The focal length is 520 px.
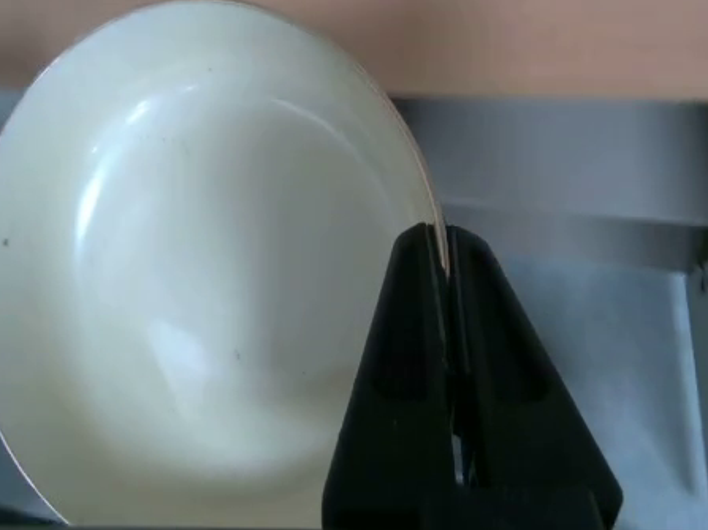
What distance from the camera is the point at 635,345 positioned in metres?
0.764

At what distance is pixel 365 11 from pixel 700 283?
2.046ft

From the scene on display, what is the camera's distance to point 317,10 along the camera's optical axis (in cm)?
33.5

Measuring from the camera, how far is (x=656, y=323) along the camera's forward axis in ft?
2.470

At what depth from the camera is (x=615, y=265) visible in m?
0.784

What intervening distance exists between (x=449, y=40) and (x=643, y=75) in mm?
111

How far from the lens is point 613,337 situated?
779 mm

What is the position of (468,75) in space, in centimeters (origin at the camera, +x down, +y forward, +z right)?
(-11.2, 29.4, 6.7)

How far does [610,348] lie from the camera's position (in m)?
0.780

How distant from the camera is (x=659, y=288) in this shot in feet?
2.475

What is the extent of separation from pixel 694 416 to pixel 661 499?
0.449 feet

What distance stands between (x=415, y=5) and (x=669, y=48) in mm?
147

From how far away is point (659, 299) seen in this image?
75.3cm

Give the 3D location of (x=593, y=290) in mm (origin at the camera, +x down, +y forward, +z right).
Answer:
(41, 796, 386)

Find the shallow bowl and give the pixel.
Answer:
(198, 290)
